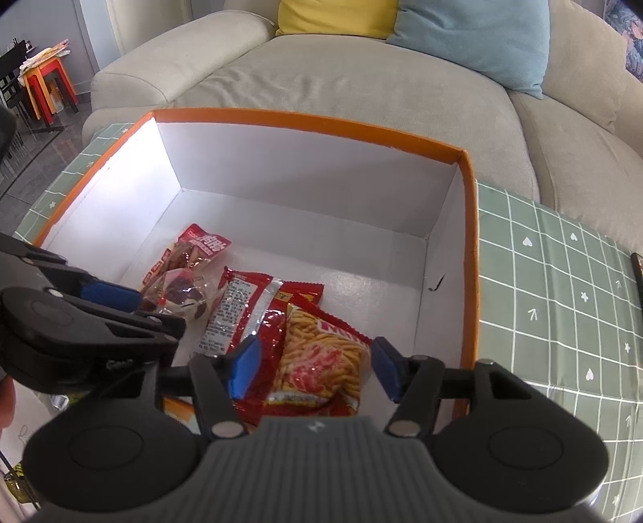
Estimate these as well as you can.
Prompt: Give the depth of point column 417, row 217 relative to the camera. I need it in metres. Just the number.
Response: 0.268

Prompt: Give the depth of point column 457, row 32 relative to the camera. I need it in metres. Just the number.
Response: 0.522

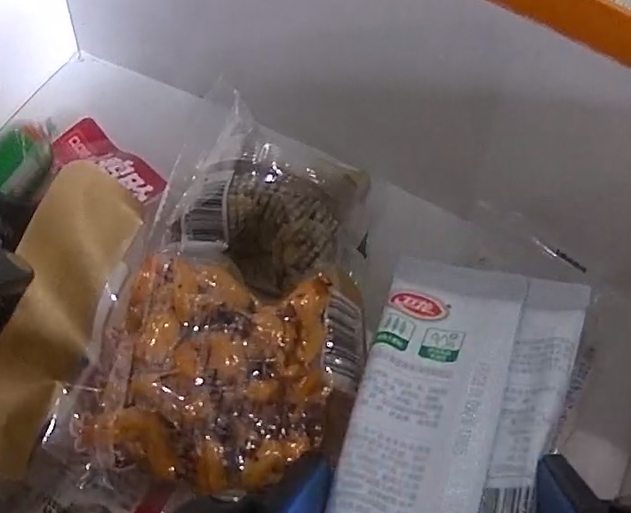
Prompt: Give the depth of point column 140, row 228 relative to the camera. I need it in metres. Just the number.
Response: 0.201

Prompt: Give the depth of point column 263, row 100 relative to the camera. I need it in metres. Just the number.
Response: 0.258

